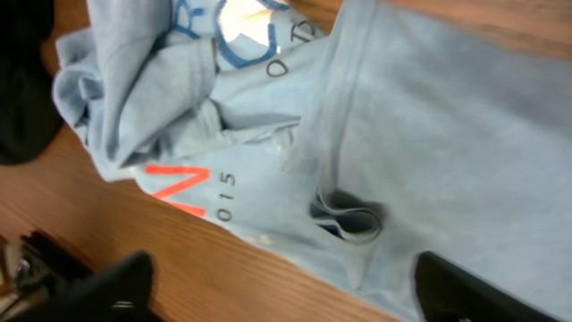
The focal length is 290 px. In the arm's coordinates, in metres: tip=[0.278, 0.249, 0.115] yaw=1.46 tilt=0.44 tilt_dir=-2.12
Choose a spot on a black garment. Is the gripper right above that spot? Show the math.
Black garment: pixel (30, 121)
Where the gripper would land: (350, 172)
Offset right in the image ≈ -0.379 m
Offset up in the image ≈ 0.017 m
Image right, in the arm's axes = (cos(yaw), sin(yaw)) = (cos(1.46), sin(1.46)) = (0.111, 0.994)
Image up, in the arm's axes = (-sin(yaw), cos(yaw)) = (-0.994, 0.111)
Move = offset right × image right + offset up × image up = -0.379 × (0.111, 0.994) + 0.017 × (-0.994, 0.111) = (-0.059, -0.375) m
Target = tip + move = (0.278, 0.249) + (-0.059, -0.375) = (0.219, -0.126) m
Length of the move = √((-0.059)² + (-0.375)²) = 0.380 m
Lined up (within 0.02 m)? 0.380 ≥ 0.02, so no
